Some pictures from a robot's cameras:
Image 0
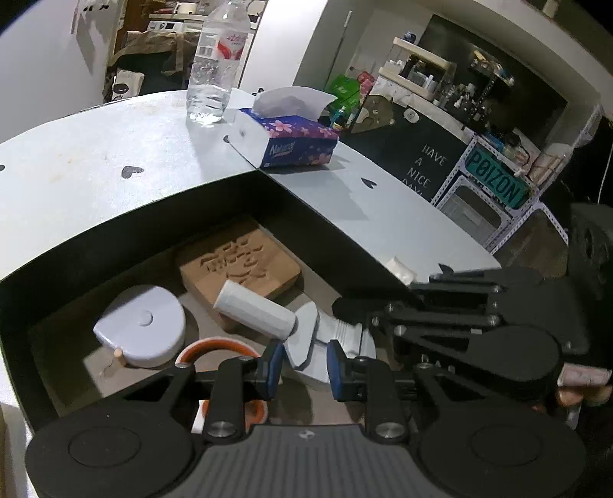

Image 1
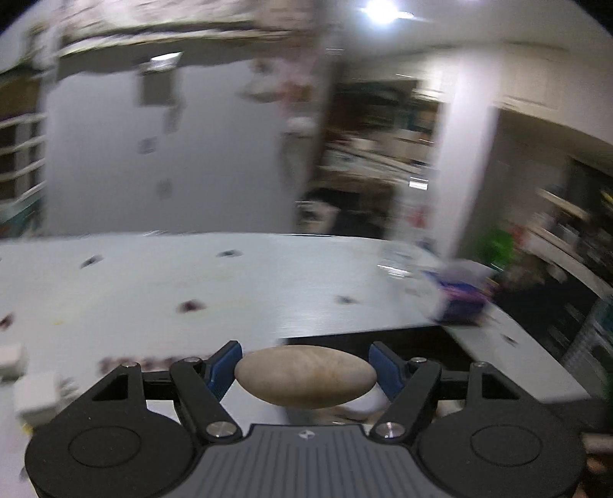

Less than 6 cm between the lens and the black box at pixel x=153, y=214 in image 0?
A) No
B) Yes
A)
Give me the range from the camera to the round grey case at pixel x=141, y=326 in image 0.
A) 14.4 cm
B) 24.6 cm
A)
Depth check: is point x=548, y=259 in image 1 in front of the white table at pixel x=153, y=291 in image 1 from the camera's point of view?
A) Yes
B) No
B)
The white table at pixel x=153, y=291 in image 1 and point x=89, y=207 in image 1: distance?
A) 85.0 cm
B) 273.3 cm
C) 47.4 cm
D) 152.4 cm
A)
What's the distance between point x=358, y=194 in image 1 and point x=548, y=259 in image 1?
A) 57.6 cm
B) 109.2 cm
B)
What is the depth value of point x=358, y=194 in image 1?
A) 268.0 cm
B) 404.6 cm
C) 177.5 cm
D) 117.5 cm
D)
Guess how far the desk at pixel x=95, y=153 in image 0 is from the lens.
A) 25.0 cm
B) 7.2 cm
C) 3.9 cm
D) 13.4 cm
A)
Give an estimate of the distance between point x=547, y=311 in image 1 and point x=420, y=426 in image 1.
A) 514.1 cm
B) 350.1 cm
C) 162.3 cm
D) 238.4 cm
C)
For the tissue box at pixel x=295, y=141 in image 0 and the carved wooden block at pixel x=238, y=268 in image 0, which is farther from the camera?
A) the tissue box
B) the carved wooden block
A)
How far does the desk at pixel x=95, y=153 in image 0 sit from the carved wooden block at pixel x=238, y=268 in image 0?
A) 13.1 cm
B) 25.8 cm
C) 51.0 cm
B)
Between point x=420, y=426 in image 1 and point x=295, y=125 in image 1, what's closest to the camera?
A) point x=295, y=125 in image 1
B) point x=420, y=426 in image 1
B)
